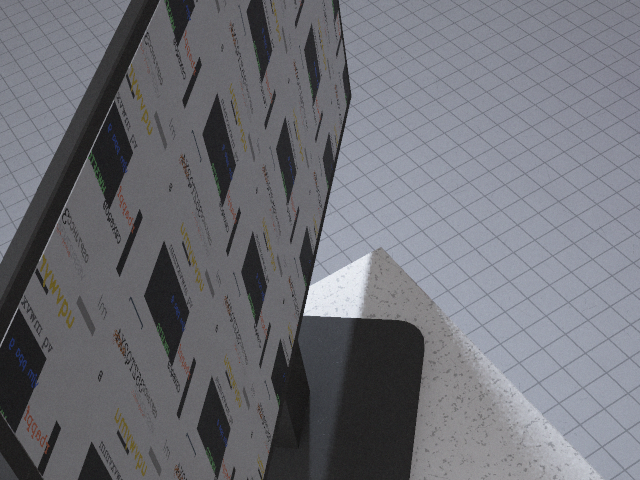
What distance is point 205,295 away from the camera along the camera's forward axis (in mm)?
530

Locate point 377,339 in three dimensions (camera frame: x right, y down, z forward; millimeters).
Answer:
(50, 86, 874)

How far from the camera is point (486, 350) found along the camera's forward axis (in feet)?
5.614

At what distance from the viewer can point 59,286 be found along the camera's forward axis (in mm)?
365

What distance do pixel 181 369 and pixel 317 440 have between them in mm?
337

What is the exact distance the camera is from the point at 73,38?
2.522 m

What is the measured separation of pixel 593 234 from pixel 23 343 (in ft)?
5.363

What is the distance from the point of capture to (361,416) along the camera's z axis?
822 millimetres

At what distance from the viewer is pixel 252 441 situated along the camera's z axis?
632 millimetres

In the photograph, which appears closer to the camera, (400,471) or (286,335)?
(286,335)

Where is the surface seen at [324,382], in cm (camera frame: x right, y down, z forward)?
(0.4, 12.0, 85.0)

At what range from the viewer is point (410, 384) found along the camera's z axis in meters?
0.838

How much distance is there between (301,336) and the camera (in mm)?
887

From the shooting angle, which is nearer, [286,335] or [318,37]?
[286,335]

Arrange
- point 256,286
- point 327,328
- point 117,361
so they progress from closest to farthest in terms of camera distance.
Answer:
point 117,361 < point 256,286 < point 327,328

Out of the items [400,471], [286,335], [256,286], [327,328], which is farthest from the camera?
[327,328]

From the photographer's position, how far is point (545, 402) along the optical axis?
162.6cm

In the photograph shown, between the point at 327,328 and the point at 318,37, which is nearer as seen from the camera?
the point at 318,37

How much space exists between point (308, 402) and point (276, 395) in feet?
0.502

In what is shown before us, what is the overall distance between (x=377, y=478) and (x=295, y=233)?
0.678 ft

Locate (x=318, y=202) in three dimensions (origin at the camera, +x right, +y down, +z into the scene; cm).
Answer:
(-0.1, -3.0, 80.5)

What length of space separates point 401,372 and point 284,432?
11.7 centimetres

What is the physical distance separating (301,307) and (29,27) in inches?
80.90
